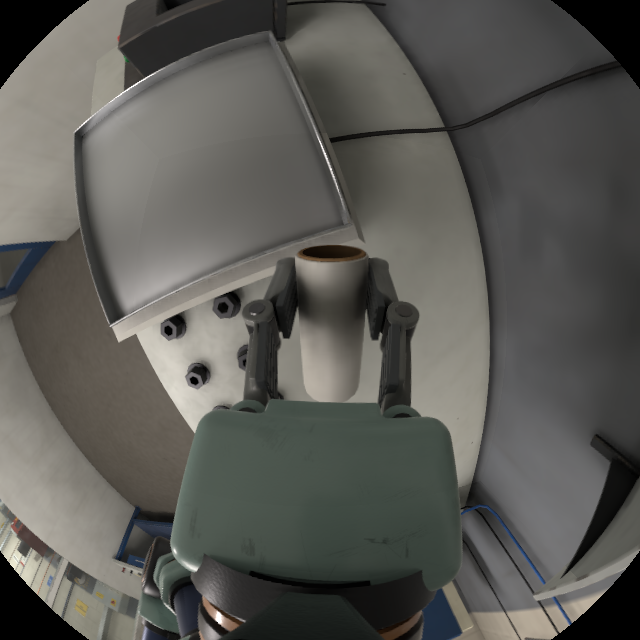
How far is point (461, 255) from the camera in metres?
0.363

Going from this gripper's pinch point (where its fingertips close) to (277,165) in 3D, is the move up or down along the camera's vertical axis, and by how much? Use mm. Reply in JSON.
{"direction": "up", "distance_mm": 119}

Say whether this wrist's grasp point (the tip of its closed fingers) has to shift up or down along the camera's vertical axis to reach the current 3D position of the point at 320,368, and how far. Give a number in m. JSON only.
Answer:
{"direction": "down", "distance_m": 0.047}

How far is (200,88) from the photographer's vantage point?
0.456 feet

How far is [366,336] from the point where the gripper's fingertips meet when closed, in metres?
0.257

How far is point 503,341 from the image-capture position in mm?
392

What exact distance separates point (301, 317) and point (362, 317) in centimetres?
3.5

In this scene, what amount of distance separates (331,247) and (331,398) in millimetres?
97

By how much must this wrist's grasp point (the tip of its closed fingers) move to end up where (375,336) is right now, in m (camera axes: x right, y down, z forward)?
(0.021, 0.027, -0.017)

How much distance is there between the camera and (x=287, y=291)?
11.5cm

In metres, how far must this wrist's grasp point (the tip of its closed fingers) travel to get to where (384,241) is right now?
0.247

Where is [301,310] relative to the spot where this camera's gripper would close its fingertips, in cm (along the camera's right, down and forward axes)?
(-1.7, 1.3, -0.3)

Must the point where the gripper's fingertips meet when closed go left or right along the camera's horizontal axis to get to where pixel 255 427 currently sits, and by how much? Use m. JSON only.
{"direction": "left", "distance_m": 0.023}

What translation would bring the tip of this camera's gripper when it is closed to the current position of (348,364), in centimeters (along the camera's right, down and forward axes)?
(1.0, 4.5, 0.4)

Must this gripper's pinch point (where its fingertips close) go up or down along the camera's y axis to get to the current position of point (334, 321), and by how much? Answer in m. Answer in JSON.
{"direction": "down", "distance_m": 0.019}

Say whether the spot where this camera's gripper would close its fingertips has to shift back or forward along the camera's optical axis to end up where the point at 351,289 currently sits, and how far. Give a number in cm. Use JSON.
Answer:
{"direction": "back", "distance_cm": 1.8}

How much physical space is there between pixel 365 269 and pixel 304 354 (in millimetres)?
64

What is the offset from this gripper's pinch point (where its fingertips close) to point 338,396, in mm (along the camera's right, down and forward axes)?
(5, 68, 14)

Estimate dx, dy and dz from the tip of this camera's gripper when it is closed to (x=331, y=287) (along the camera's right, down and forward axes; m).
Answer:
(-0.001, 0.003, -0.020)

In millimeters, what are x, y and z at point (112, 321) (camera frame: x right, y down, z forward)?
(-217, 2, 182)
